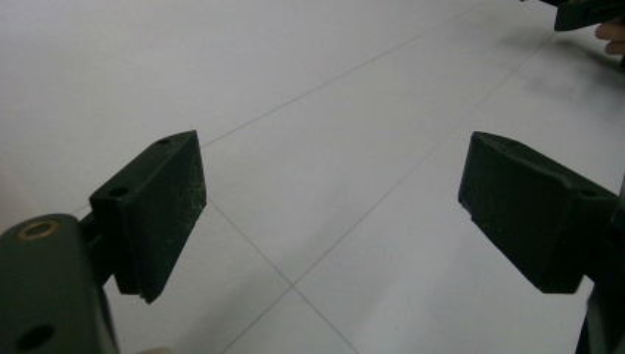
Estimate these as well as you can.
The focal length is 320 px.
Give me the range from the camera to the surface at (229, 16). In m, please. Roughly is fine. Leave out the unit.
0.28

Give me the range from the camera to the surface at (70, 114). In m, please. Roughly is fine. Leave out the unit.
0.18

Give me the range from the camera to the surface at (232, 272). In m, please. Roughly is fine. Leave out the unit.
0.14

